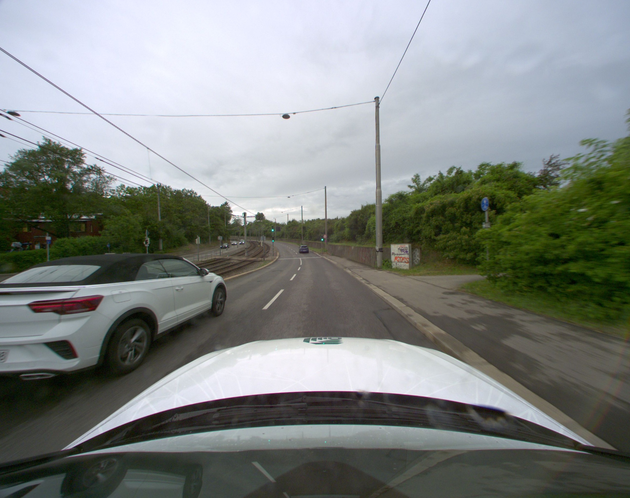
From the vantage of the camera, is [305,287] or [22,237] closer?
[305,287]

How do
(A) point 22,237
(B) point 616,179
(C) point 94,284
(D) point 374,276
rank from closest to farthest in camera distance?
(C) point 94,284
(B) point 616,179
(D) point 374,276
(A) point 22,237

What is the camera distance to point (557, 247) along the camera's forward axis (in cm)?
467

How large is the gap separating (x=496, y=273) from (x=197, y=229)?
5714 cm

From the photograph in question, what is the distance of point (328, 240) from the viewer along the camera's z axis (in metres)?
48.3

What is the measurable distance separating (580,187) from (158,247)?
48.2 m

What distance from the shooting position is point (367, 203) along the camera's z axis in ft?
89.0

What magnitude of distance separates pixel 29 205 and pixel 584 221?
50.7 meters

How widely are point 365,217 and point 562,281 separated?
20.5m

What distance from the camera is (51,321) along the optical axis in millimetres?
2166

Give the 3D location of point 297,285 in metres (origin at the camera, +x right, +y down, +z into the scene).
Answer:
(-0.92, 1.58, 9.96)

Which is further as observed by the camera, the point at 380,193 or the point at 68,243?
the point at 68,243

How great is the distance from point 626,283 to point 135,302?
278 inches

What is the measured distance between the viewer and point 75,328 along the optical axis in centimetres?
234

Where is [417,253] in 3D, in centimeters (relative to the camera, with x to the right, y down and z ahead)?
(598, 34, 1441)

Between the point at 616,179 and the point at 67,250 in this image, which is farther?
the point at 67,250

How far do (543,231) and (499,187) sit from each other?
852 centimetres

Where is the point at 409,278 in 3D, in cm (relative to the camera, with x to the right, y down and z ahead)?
(380, 128, 989)

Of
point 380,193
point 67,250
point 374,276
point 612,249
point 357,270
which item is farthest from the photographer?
point 67,250

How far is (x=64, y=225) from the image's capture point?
36.1 meters

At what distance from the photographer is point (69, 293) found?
2419 mm

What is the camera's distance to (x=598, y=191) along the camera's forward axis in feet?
15.9

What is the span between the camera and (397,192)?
17365 millimetres
